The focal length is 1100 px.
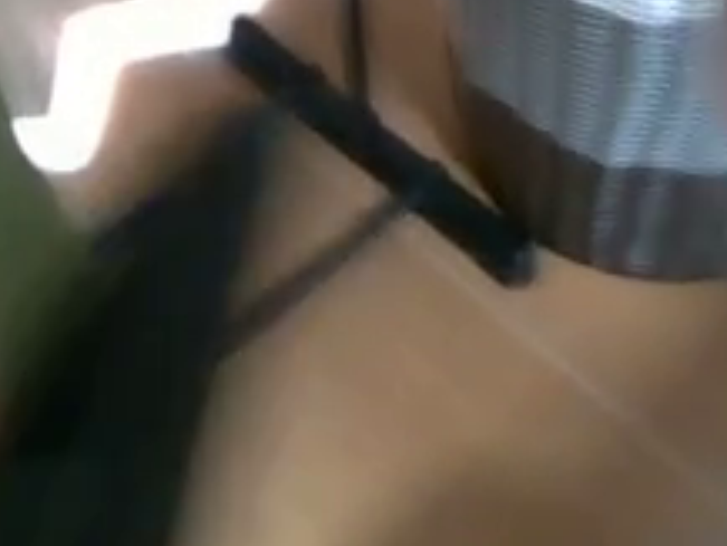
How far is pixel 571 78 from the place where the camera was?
749mm

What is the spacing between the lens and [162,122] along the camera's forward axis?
3.408 feet

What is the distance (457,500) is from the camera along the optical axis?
862 mm

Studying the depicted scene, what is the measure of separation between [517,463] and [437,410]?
7.6cm

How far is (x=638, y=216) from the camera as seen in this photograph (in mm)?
862

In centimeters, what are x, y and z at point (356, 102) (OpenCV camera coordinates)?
(-0.7, -15.7, 100.5)

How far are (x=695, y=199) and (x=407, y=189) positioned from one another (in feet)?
0.866

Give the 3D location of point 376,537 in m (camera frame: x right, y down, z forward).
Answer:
(0.011, 0.197, 0.851)

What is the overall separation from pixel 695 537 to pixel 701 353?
0.155m

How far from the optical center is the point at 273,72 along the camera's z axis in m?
1.044

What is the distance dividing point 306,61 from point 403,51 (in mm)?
92

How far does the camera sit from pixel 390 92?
3.317 feet

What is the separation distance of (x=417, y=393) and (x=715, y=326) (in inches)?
10.34

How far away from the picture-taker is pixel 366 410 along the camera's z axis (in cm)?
89.9

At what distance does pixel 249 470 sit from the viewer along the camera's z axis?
2.846 feet

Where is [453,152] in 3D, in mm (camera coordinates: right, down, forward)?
(80, -109, 985)

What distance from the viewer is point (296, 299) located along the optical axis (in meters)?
0.928
